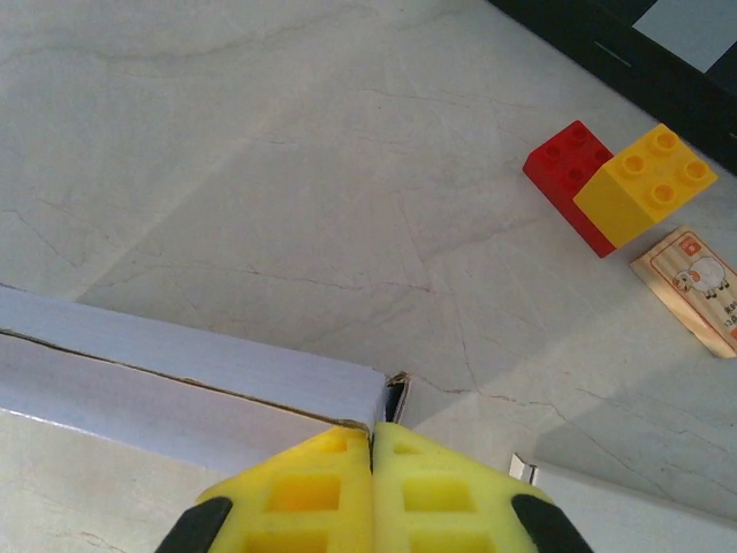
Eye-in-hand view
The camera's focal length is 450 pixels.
What is the depth gap between the gripper fingertips and the picture tile at [691, 288], along the approach direction only? Roughly is fine.
Still 121 millimetres.

Should the TCP slide left or right to align with the picture tile at [691, 288]?
Right!

does the tool need to go right to center on the yellow block at [645, 184]
True or false?
true

Vertical offset of the yellow block at [645, 184] w.r.t. gripper axis, tool frame. Roughly is fine.
Shift 26 millimetres up to line up.

Before approaching the red block at [564, 171], how far must I move horizontally and vertically to be lined up? Roughly is fine.
The offset is 98 millimetres to the right and 21 millimetres up.

I need the approach-axis distance from the fingertips to the yellow block at [645, 184]. Roughly is fine.
111 millimetres from the fingertips.

Is the red block at [564, 171] beyond where the jaws end up after a 300 millimetres advance along their pointing direction? True or false?
false

